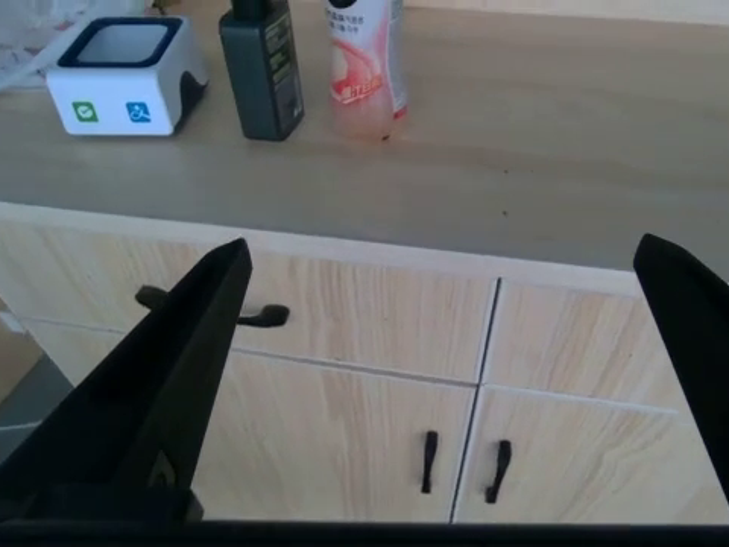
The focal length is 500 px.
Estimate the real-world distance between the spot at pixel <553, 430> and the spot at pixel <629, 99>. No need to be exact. Approx. 34 cm.
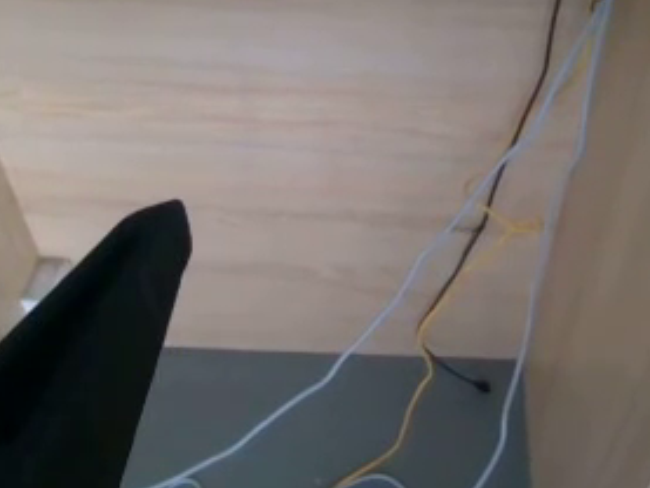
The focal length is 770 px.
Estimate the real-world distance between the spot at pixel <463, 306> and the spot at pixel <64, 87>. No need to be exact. Approx. 63 cm.
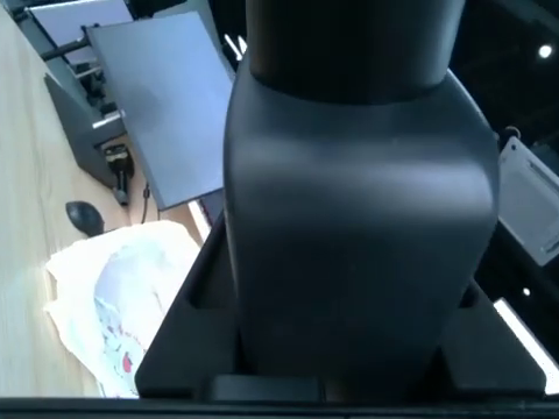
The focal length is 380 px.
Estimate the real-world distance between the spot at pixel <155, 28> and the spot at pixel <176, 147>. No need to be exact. Approx. 39 cm.
